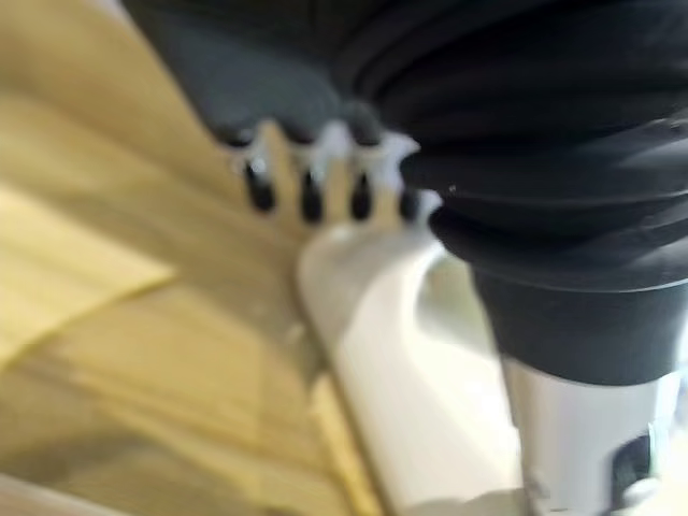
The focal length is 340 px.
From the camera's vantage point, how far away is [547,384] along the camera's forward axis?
95mm

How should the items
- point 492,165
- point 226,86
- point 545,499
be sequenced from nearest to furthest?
point 492,165 → point 226,86 → point 545,499

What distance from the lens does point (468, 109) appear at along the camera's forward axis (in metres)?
0.060

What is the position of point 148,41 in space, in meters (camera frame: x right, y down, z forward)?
(-0.045, -0.053, 0.075)

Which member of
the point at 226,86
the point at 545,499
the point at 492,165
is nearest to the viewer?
the point at 492,165

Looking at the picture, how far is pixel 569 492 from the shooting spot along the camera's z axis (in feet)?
0.392

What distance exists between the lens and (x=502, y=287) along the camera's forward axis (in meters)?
0.087

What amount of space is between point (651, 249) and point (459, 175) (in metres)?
0.039

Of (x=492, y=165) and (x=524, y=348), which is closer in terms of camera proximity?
(x=492, y=165)

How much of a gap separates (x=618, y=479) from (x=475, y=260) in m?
0.103

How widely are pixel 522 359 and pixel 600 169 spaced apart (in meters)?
0.059

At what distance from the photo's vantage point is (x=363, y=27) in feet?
0.197

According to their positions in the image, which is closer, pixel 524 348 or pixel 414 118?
pixel 414 118

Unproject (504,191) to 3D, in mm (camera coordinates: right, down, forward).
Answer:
(28, -16, 62)

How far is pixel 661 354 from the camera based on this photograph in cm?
8.2

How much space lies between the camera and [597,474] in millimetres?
110

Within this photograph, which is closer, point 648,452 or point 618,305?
point 618,305

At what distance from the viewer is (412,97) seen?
0.065 m

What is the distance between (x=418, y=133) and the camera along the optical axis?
0.070 m

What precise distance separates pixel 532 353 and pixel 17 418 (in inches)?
9.24

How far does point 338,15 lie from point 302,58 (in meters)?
0.014

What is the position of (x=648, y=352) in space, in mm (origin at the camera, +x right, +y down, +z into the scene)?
(72, 18, 82)
